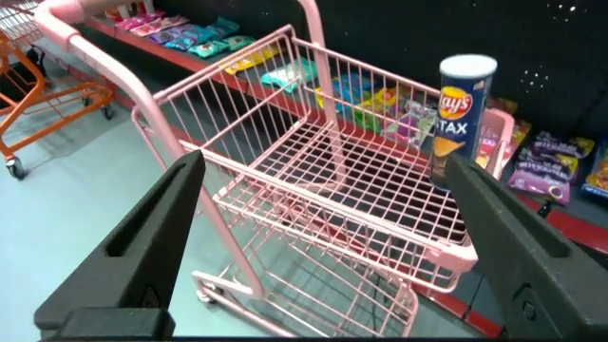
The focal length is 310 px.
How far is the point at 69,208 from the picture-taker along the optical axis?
4.325ft

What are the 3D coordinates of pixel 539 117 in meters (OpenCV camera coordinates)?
(0.617, -0.150, 0.806)

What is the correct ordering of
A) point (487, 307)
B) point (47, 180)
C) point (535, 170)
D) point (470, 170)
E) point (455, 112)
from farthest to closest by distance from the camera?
point (47, 180), point (487, 307), point (535, 170), point (455, 112), point (470, 170)

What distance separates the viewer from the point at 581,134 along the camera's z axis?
77.1 cm

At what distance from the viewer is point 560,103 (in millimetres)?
762

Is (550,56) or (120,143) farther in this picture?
(120,143)

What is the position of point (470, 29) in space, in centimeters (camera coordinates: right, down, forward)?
(42.8, -37.0, 78.9)

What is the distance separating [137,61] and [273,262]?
5.509ft

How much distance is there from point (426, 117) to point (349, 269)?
0.536 metres

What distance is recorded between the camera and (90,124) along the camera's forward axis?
1.721 metres

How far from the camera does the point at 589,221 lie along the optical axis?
59.0cm

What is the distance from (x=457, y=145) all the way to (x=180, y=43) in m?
1.189

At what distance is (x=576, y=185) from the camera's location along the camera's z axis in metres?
0.650

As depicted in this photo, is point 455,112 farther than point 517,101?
No

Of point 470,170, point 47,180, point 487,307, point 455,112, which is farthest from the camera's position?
point 47,180

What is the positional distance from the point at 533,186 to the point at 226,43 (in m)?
1.104

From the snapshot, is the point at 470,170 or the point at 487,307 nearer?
the point at 470,170

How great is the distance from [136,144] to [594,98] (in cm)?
176.5

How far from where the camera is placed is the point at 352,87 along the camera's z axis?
0.931 m

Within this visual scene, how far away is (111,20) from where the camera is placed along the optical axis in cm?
155.7

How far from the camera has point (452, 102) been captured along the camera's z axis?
42.5 centimetres

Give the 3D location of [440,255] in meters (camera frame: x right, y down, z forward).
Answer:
(0.135, 0.079, 0.305)

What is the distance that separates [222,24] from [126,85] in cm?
111.4
